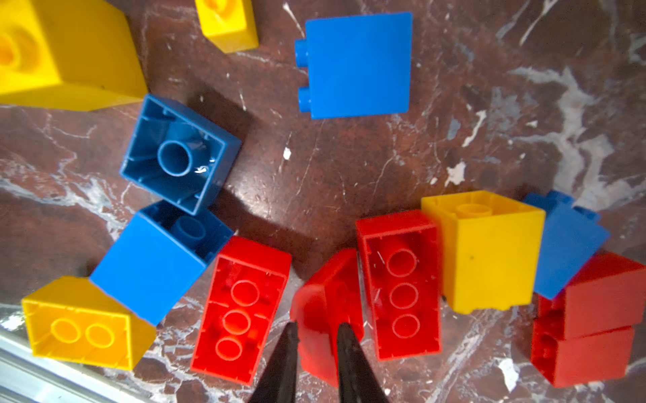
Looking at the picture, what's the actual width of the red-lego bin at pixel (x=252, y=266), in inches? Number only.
1.2
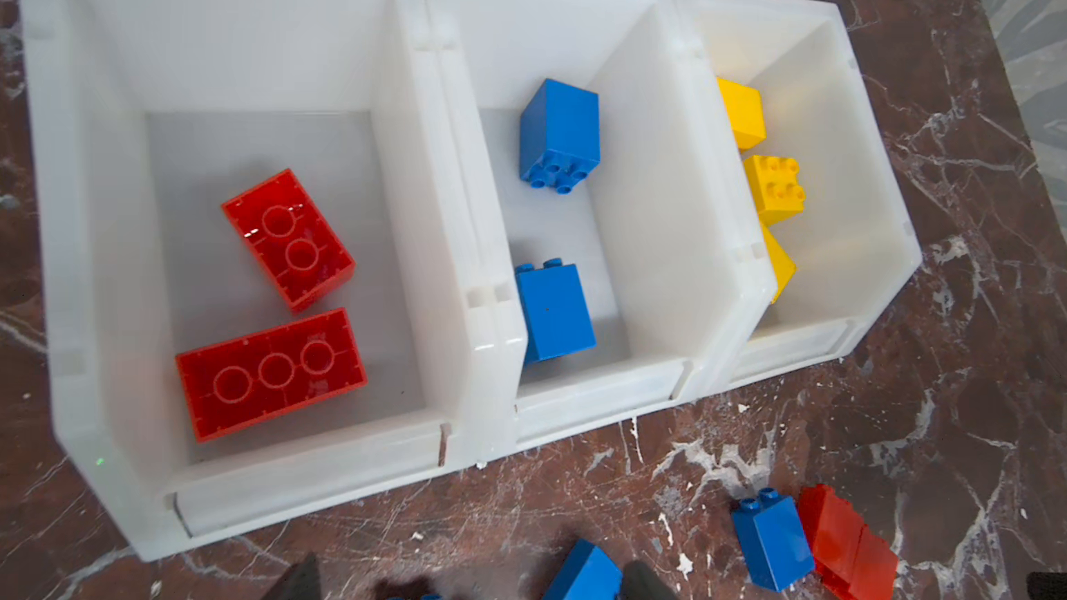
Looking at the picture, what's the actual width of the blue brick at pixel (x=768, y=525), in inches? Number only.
1.4
